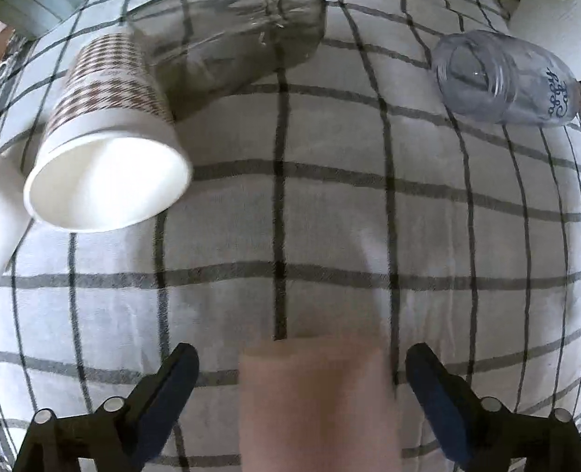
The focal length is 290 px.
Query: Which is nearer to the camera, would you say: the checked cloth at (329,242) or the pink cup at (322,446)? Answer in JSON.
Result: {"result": "pink cup"}
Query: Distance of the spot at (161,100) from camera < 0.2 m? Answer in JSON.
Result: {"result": true}
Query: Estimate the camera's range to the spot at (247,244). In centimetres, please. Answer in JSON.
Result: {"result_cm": 13.6}
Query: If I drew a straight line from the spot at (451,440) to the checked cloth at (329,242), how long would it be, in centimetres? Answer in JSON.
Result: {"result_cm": 10.3}
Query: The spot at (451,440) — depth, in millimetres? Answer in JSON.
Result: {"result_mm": 57}
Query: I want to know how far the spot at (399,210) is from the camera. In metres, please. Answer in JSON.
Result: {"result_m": 0.144}
